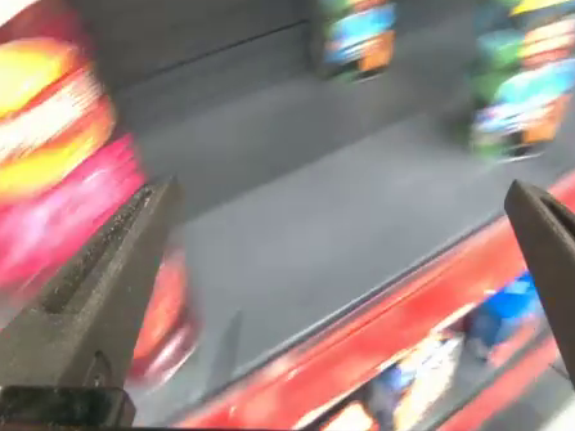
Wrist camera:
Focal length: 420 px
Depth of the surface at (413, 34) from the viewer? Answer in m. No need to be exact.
about 0.53 metres
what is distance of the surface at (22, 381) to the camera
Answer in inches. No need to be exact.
about 3 inches
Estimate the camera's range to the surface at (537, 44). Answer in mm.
about 285 millimetres
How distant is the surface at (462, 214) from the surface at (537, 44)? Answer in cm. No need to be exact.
about 13 centimetres
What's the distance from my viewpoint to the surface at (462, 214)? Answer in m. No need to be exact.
about 0.29 metres
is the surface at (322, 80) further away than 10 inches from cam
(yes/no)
yes
